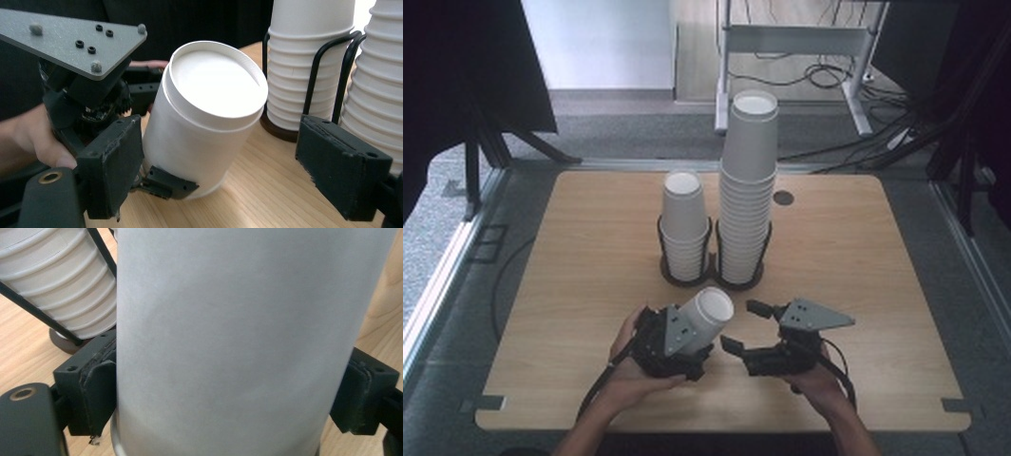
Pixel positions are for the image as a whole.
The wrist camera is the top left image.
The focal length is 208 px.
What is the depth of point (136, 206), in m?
0.224
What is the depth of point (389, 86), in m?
0.156
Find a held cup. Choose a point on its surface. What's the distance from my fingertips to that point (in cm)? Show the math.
Where the fingertips would meet: pixel (217, 125), depth ≈ 11.2 cm
Held cup: pixel (204, 119), depth ≈ 11.6 cm
Forward = object depth - fingertip depth = 11.6 - 11.2 = 0.4 cm
Right of the fingertips ≈ -0.7 cm
Down from the fingertips ≈ -0.3 cm
Distance = sqrt(forward^2 + right^2 + down^2) = sqrt(0.4^2 + (-0.7)^2 + (-0.3)^2) = 0.9 cm
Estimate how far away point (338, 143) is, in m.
0.073
